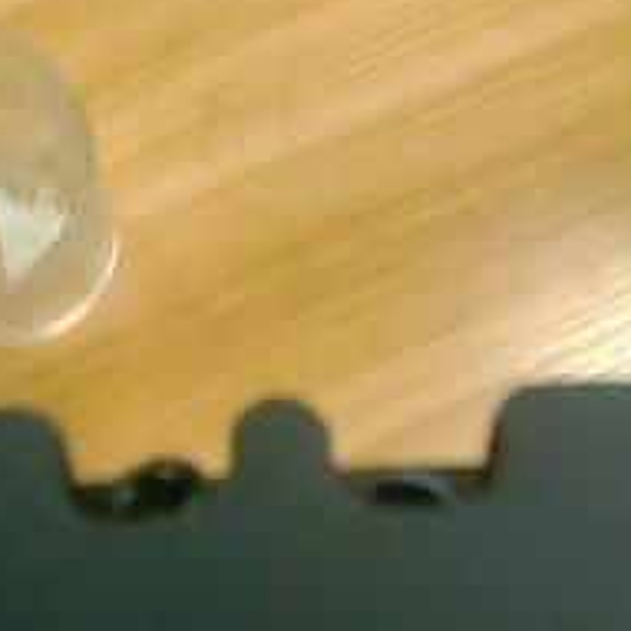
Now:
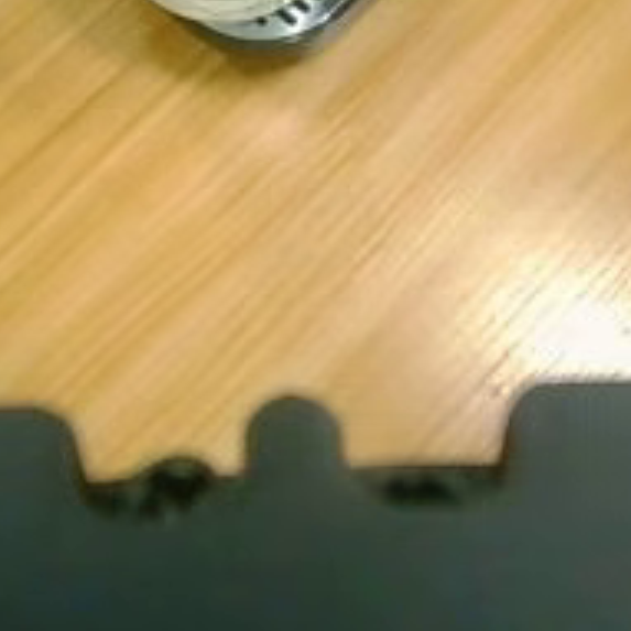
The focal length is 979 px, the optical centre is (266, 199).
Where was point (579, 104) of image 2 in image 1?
out of view
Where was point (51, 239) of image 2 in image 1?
out of view
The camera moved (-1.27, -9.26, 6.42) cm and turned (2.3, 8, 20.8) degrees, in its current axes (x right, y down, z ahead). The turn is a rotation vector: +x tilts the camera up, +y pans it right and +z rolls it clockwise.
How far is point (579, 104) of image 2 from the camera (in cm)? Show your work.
Match in image 1: out of view, so can't triangulate
Depth ~ 30.9 cm
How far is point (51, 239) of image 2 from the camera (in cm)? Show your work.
Match in image 1: out of view, so can't triangulate
Depth ~ 28.6 cm
